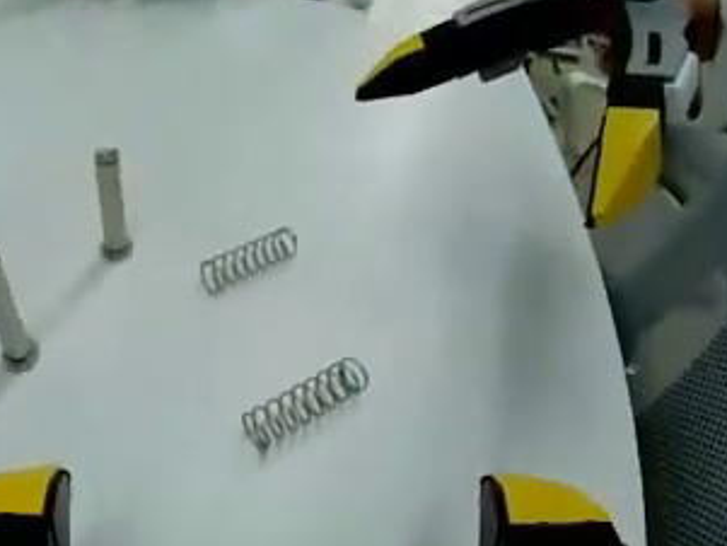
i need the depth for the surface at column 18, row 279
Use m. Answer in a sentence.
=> The distance between the lens and the surface at column 18, row 279 is 0.206 m.
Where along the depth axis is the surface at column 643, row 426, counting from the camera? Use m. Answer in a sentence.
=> Relative to the camera, the surface at column 643, row 426 sits at a depth of 0.252 m.
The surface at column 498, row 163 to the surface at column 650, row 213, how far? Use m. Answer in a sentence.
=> The direct distance between the surface at column 498, row 163 and the surface at column 650, row 213 works out to 0.872 m.
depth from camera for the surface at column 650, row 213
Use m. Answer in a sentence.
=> The surface at column 650, row 213 is at a depth of 1.054 m.
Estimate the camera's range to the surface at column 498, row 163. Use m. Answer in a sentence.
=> The surface at column 498, row 163 lies at roughly 0.395 m from the camera.
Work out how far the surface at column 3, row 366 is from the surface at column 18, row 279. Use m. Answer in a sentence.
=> The direct distance between the surface at column 3, row 366 and the surface at column 18, row 279 works out to 0.054 m.
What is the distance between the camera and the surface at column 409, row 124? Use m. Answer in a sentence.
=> From where the picture was taken, the surface at column 409, row 124 is about 0.414 m away.
